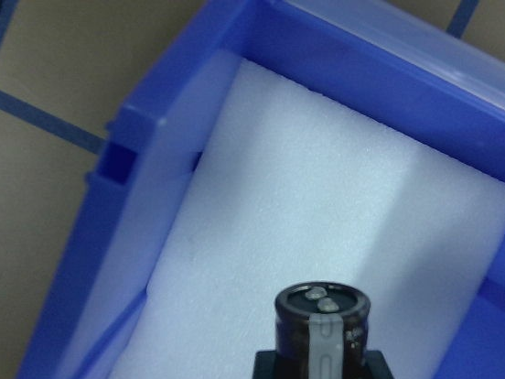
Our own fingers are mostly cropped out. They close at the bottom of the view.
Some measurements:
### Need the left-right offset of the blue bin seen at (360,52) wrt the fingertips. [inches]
right by 0.9

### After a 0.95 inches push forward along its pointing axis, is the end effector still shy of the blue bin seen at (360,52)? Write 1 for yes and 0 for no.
1

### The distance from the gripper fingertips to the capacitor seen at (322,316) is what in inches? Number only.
1.6

